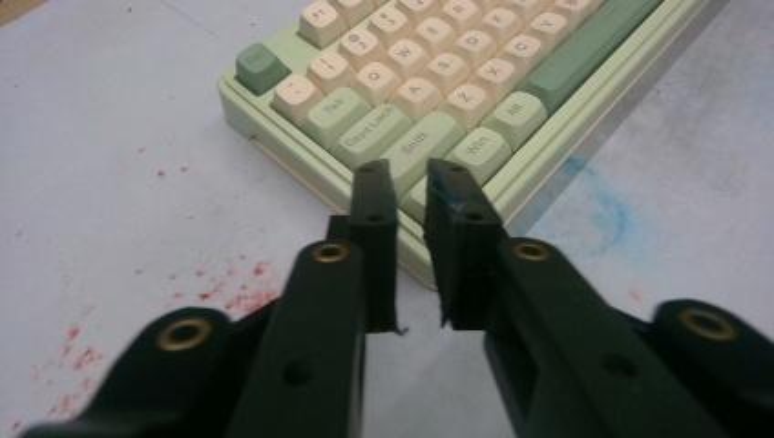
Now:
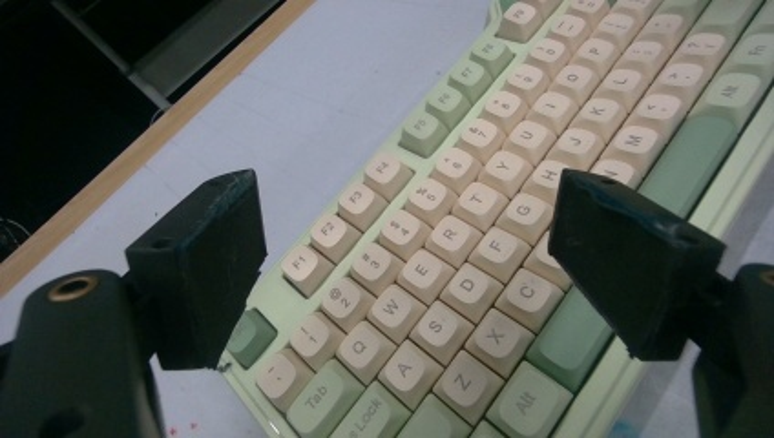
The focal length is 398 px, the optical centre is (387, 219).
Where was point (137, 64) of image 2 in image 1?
out of view
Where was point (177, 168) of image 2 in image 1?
out of view
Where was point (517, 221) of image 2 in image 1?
[517, 3]
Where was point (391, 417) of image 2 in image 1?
[400, 119]
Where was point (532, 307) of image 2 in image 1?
[525, 54]
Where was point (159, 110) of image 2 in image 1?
out of view
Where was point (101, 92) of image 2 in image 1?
out of view
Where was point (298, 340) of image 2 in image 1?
[318, 66]
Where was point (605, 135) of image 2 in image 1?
out of view
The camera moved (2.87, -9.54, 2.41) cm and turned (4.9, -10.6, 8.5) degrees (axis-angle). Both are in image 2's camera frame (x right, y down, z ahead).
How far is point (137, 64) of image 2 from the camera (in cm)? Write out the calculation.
In image 1: out of view, so can't triangulate
Depth: about 135.9 cm
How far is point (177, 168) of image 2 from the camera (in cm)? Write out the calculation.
In image 1: out of view, so can't triangulate
Depth: about 32.2 cm
